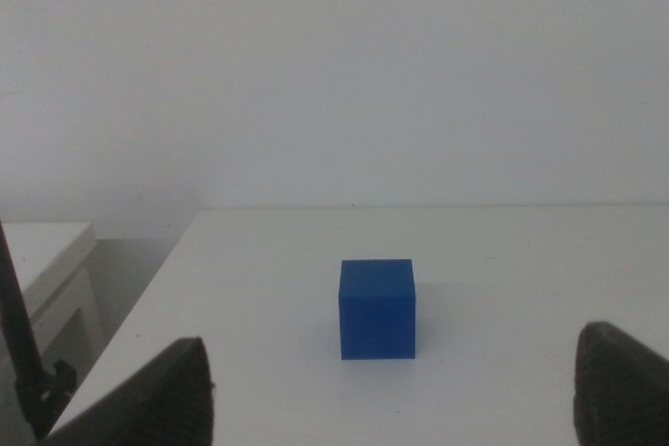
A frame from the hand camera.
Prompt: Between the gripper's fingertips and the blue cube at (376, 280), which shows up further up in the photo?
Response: the blue cube at (376, 280)

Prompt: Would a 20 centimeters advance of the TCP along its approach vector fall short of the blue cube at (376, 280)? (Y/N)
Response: Y

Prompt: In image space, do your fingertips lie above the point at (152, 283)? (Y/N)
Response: N

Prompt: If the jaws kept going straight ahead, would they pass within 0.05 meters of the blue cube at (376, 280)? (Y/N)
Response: N

